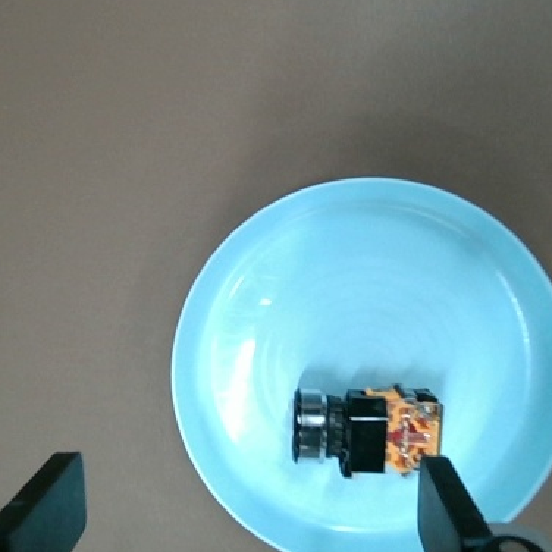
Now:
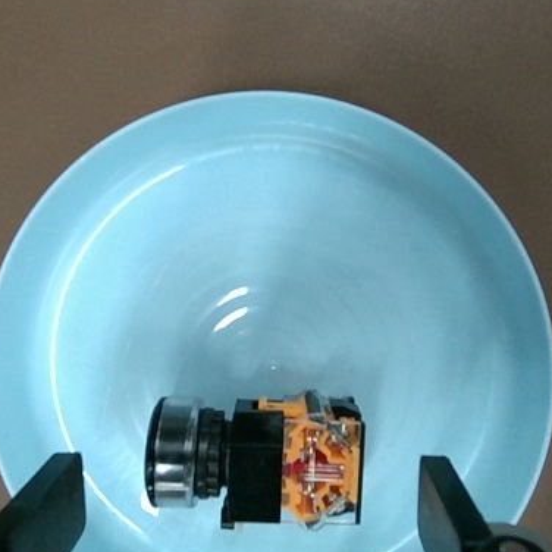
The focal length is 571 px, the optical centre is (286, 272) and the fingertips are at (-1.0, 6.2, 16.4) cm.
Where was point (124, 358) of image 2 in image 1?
[263, 360]
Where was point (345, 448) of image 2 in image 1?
[429, 422]
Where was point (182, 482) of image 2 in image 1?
[318, 445]
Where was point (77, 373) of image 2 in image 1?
[229, 370]
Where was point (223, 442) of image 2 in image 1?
[345, 417]
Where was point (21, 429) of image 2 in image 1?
[192, 411]
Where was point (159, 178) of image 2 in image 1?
[289, 235]
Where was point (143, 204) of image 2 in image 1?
[277, 253]
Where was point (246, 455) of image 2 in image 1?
[362, 426]
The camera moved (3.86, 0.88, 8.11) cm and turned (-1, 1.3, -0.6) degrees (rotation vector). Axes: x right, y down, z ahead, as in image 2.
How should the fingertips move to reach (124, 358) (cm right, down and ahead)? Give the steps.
Match in image 1: (263, 360)
Lens distortion: small
Corrected for the turn = (263, 360) rotated by (1, -1.3, 0.6) degrees = (249, 350)
Disparity in x = 249 - 124 = 125 px
Pixels from centre = 249 - 286 = -37 px
Depth = (focal length * move right - pixels from centre * move ahead) / disparity = (571 * 3.86 - (-37) * 8.11) / 125 = (2204.06 - (-300.07)) / 125 = 2504.13 / 125 = 20.0 cm
Right of the camera = (x - centre x) * depth / focal length = (124 - 286) * 20.0 / 571 = -5.7 cm
Down from the camera = (y - centre y) * depth / focal length = (358 - 272) * 20.0 / 571 = 3.0 cm
From the fingertips = (right, down, depth) - fingertips = (-5.7, 3.0, 20.0) - (-1.0, 6.2, 16.4) = (-4.7, -3.2, 3.6) cm
Between the fingers? no
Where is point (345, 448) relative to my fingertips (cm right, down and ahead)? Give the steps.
Match in image 1: (429, 422)
Lens distortion: small
Corrected for the turn = (429, 422) rotated by (1, -1.3, 0.6) degrees = (413, 412)
Disparity in x = 413 - 345 = 68 px
Pixels from centre = 413 - 286 = 127 px
Depth = (focal length * move right - pixels from centre * move ahead) / disparity = (571 * 3.86 - 127 * 8.11) / 68 = (2204.06 - 1029.97) / 68 = 1174.09 / 68 = 17.3 cm
Right of the camera = (x - centre x) * depth / focal length = (345 - 286) * 17.3 / 571 = 1.8 cm
Down from the camera = (y - centre y) * depth / focal length = (448 - 272) * 17.3 / 571 = 5.3 cm
From the fingertips = (right, down, depth) - fingertips = (1.8, 5.3, 17.3) - (-1.0, 6.2, 16.4) = (2.8, -0.9, 0.9) cm
Between the fingers? maybe
